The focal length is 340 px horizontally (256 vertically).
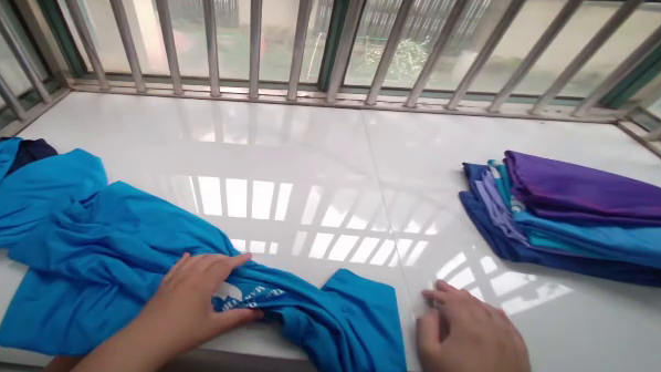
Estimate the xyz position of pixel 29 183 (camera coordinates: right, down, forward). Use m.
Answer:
(-0.514, 0.003, 0.504)

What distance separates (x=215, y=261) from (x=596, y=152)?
988 millimetres

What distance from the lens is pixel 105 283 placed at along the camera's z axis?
1.422 feet

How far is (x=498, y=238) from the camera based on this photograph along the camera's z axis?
0.623 metres

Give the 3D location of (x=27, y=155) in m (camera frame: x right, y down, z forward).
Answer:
(-0.568, -0.068, 0.541)

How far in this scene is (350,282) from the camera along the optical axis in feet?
1.728

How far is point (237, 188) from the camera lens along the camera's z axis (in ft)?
4.218

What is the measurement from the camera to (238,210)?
1.438 m

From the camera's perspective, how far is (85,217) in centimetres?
47.6

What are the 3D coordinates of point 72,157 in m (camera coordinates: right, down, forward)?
(-0.495, -0.063, 0.574)

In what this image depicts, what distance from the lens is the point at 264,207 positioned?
1418 millimetres

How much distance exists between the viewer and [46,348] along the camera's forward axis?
0.396m

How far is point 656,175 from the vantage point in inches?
35.36
